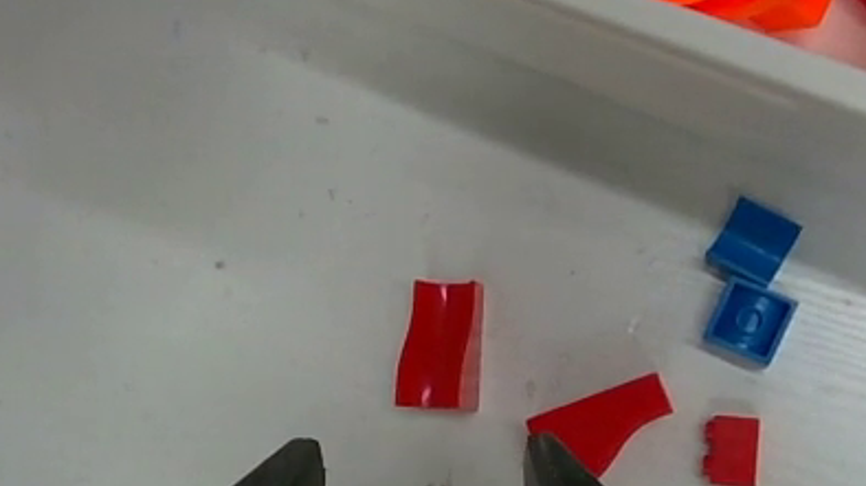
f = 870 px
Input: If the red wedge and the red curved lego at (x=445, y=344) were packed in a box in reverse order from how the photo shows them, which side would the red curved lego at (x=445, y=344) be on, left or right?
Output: right
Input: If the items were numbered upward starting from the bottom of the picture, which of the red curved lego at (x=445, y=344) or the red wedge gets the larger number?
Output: the red curved lego
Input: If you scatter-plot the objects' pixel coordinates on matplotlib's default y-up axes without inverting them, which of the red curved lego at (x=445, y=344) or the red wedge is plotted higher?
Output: the red wedge
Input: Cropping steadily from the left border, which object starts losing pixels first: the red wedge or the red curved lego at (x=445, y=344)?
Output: the red curved lego
